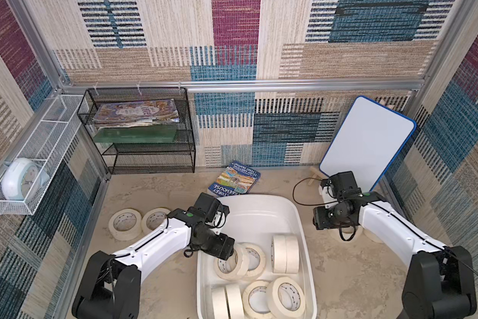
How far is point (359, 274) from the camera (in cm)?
93.6
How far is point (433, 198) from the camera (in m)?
0.968
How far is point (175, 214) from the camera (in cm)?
66.7
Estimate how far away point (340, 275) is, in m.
0.930
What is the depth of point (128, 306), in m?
0.468
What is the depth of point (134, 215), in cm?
104.9
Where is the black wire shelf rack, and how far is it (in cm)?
(162, 141), 95.5 cm
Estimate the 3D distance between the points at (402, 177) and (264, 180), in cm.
54.5
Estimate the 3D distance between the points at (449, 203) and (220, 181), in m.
0.772
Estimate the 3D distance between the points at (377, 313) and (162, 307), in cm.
64.1
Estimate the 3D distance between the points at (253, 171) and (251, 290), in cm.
50.6
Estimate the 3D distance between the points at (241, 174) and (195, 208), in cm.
48.2
